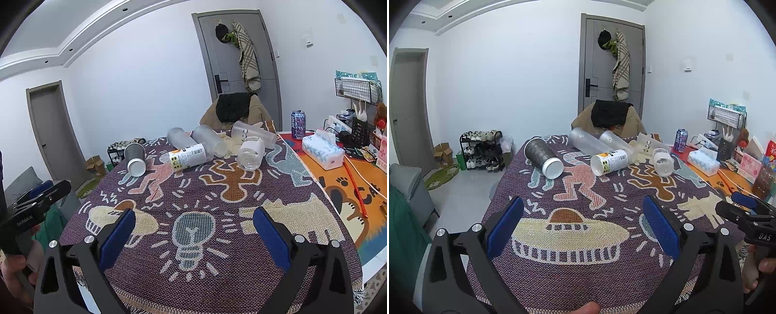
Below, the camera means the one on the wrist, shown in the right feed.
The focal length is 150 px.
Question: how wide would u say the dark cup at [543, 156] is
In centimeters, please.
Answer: approx. 7.5 centimeters

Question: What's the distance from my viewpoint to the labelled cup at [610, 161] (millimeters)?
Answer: approx. 421 millimeters

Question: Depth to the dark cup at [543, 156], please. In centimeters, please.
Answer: approx. 40.8 centimeters

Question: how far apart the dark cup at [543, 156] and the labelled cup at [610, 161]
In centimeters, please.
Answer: approx. 19.0 centimeters

